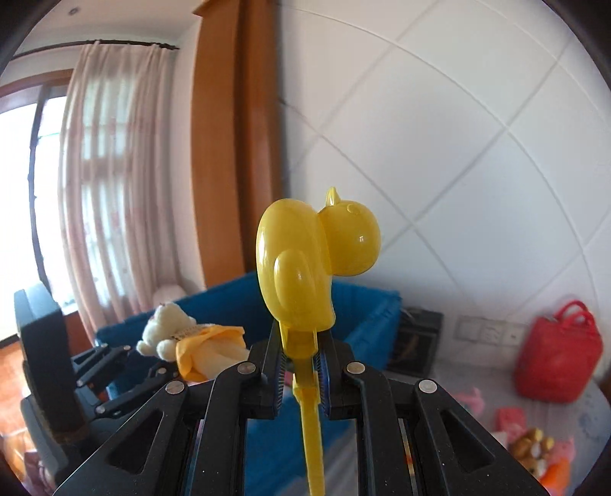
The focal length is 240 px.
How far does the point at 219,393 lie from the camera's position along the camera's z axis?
6.0cm

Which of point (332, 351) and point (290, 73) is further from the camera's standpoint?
point (290, 73)

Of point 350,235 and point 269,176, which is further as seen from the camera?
point 269,176

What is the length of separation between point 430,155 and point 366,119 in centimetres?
20.9

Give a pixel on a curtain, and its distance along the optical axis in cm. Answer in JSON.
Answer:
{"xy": [110, 183], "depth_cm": 88.5}

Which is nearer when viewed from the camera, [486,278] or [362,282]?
[486,278]

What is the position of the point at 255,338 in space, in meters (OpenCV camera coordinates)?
(-0.140, 0.234, 0.661)

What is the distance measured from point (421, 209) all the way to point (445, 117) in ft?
0.897

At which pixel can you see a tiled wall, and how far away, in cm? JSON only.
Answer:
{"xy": [458, 152], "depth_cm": 46.5}

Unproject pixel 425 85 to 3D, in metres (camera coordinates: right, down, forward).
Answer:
(0.338, -0.483, 0.443)

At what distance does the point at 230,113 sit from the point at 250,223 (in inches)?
15.93

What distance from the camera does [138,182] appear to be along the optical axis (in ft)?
3.379

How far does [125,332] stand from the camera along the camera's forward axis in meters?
0.360

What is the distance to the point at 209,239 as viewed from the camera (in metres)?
0.832

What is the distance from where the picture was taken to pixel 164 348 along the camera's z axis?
0.155 meters

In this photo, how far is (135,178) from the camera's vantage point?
1.011 m

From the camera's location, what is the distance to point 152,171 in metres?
1.112

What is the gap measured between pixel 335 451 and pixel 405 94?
0.906m

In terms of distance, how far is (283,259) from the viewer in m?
0.078
